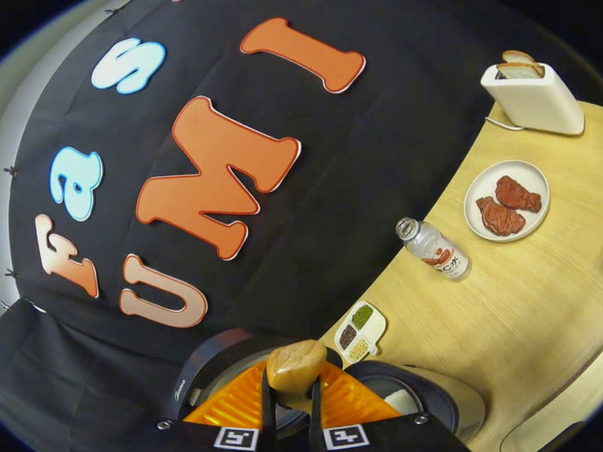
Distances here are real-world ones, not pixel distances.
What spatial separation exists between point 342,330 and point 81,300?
0.900m

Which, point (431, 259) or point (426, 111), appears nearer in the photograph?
point (431, 259)

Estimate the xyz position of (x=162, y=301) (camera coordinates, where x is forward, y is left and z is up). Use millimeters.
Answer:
(644, 416, -249)

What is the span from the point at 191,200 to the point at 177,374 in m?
0.724

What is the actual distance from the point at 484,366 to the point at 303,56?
2.456ft

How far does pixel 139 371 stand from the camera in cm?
62.0

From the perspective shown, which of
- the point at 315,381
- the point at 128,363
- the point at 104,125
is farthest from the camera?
the point at 128,363

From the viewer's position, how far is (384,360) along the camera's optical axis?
1.478 ft

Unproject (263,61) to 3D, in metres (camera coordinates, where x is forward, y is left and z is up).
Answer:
(0.440, 0.077, 0.416)

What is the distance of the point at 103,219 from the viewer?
20.67 inches

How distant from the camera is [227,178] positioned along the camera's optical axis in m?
0.530

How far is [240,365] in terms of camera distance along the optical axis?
0.689 feet

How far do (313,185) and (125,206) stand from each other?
470 mm

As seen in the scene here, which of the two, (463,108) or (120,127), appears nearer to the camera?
(120,127)

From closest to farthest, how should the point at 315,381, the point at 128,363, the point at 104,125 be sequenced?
1. the point at 315,381
2. the point at 104,125
3. the point at 128,363

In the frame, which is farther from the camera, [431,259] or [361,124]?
[361,124]

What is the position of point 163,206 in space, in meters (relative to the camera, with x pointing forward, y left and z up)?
(0.532, 0.323, 0.059)

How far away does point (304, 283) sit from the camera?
2.182ft

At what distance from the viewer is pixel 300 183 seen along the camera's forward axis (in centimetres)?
55.8

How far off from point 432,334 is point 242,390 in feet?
1.437

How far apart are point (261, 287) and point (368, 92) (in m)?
0.624

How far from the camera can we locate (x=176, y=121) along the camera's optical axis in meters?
0.464

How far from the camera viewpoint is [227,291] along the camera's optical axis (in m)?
0.648
